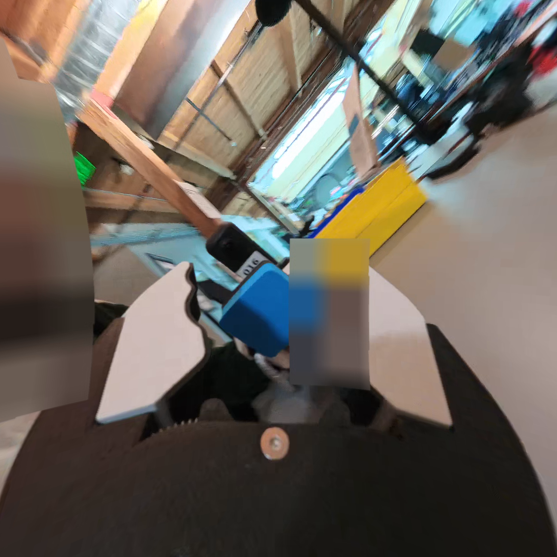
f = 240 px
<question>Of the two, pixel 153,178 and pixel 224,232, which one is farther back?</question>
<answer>Pixel 153,178</answer>
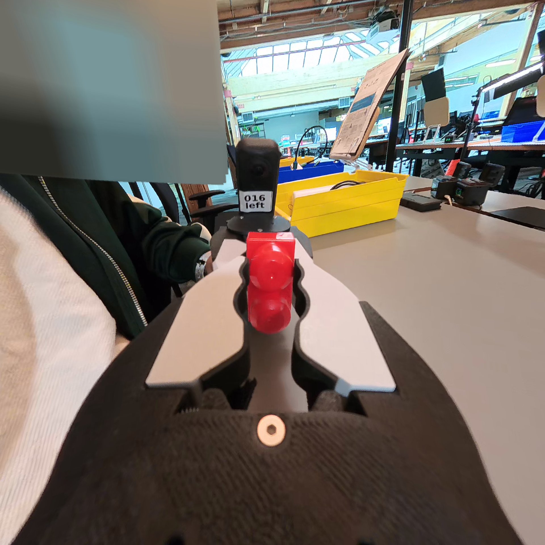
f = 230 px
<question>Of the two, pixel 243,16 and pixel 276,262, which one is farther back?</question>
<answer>Pixel 243,16</answer>
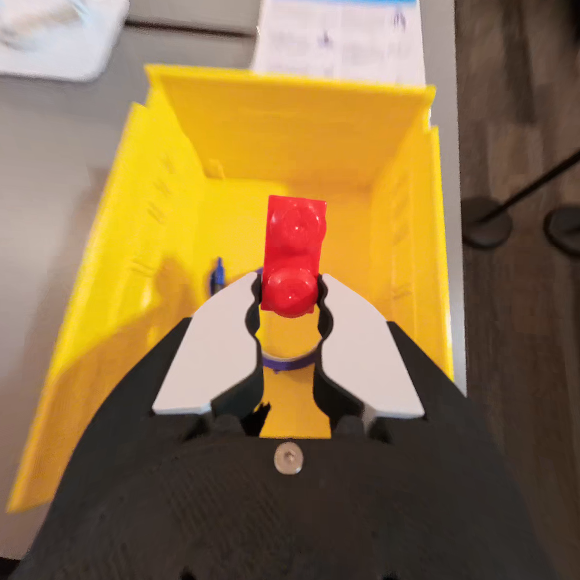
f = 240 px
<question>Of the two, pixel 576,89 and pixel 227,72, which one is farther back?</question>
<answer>Pixel 576,89</answer>
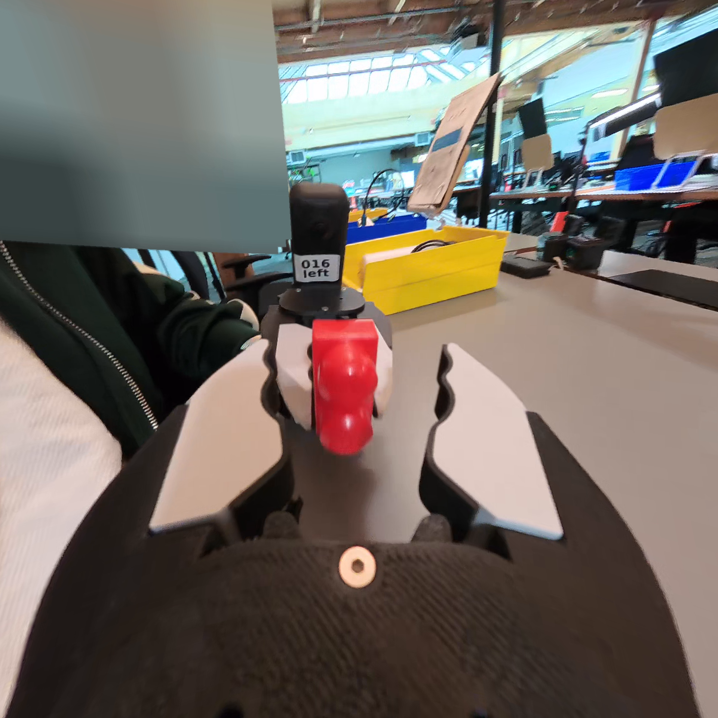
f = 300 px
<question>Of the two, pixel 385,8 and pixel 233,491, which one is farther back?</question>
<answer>Pixel 385,8</answer>
